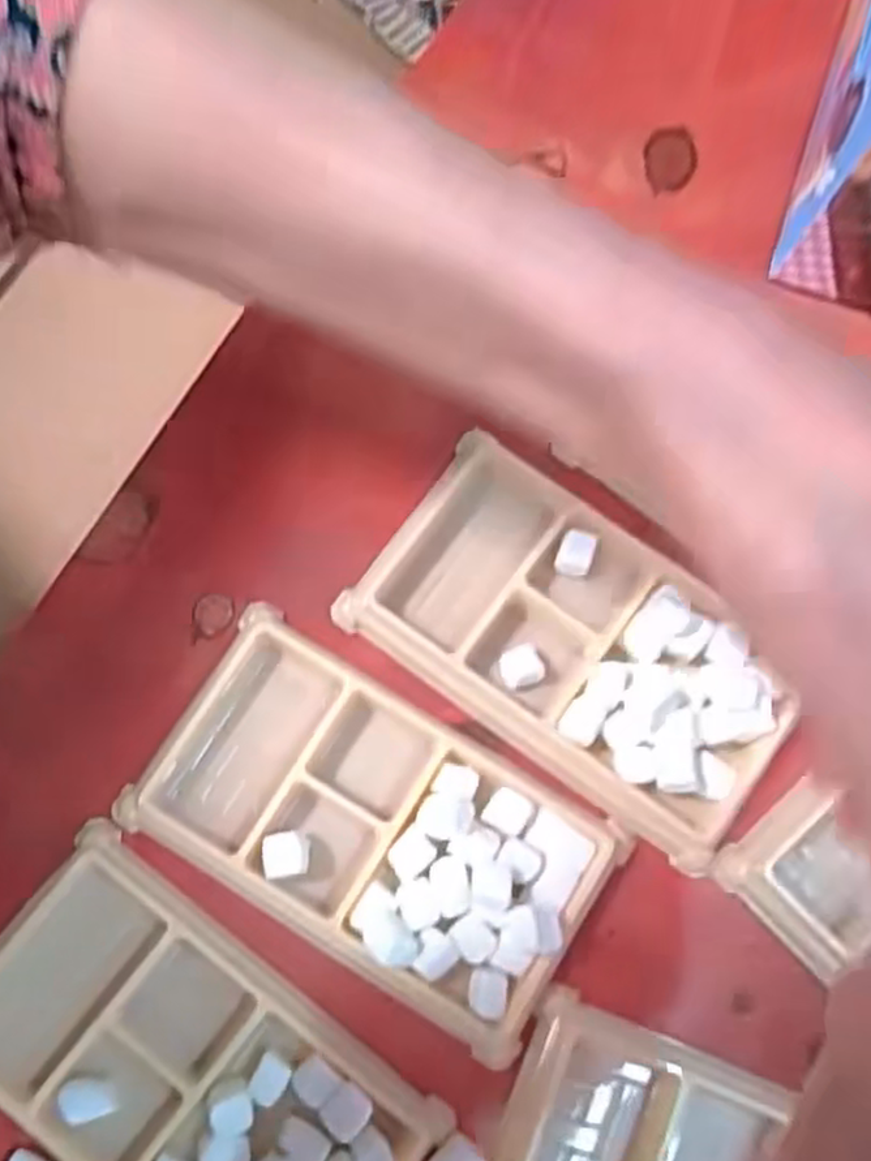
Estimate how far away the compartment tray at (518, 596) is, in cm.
27.3
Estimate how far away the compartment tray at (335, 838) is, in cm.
26.1
